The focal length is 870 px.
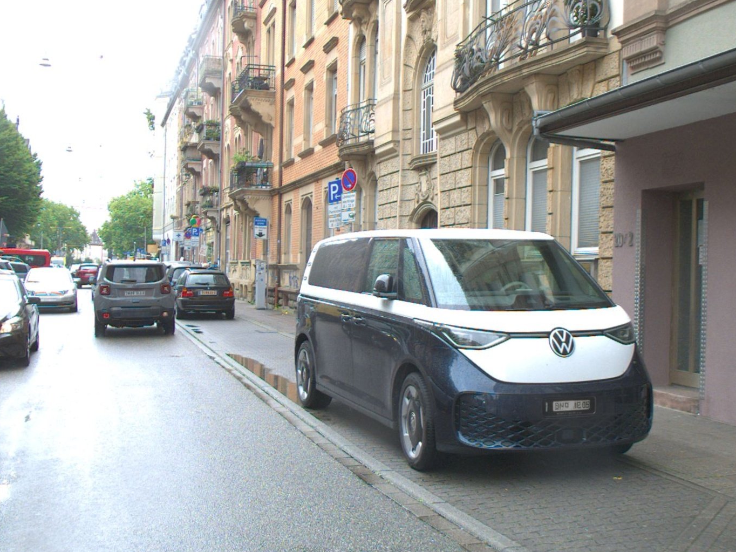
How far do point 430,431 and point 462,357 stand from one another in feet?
1.94

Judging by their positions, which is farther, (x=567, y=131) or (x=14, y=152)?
(x=14, y=152)

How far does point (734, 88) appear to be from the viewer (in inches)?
305

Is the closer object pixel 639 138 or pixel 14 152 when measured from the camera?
pixel 639 138

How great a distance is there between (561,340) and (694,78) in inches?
112

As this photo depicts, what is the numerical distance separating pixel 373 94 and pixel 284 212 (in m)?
10.3

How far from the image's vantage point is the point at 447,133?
16325 mm

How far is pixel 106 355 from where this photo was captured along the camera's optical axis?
15.5 meters

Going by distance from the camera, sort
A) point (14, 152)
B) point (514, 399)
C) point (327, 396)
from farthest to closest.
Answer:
point (14, 152)
point (327, 396)
point (514, 399)

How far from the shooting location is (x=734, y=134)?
8.95 metres

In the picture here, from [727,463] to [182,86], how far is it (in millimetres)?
66392

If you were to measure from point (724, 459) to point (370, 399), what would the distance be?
9.83 feet

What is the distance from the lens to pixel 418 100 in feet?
61.0

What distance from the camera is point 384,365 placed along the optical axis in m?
7.62

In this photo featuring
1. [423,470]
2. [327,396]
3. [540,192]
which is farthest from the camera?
[540,192]

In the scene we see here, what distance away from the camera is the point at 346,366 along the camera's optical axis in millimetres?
8574

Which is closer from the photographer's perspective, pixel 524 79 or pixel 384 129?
pixel 524 79

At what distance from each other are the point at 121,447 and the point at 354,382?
2.20 meters

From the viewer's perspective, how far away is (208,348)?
16.9 metres

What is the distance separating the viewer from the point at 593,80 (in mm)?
11514

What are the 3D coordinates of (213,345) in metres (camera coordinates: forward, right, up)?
(17.28, -3.06, -1.31)

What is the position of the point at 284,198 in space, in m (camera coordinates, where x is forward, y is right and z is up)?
(31.08, -2.99, 2.65)

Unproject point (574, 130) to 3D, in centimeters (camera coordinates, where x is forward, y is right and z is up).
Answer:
(1016, 240, 161)
